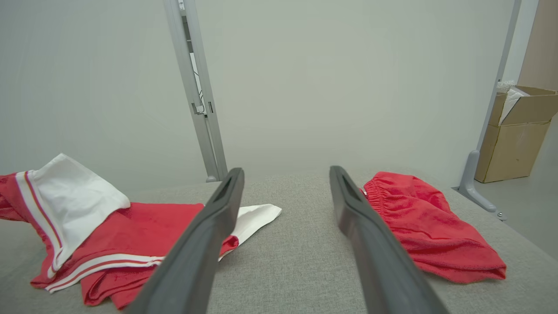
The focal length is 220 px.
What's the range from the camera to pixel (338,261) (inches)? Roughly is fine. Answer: 10 in
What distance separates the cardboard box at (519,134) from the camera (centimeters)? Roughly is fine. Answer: 91 cm
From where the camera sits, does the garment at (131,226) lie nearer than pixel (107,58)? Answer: yes
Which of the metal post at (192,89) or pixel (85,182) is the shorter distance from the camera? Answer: pixel (85,182)
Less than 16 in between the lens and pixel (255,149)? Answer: no
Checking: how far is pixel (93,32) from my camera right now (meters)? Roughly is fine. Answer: 0.58 m
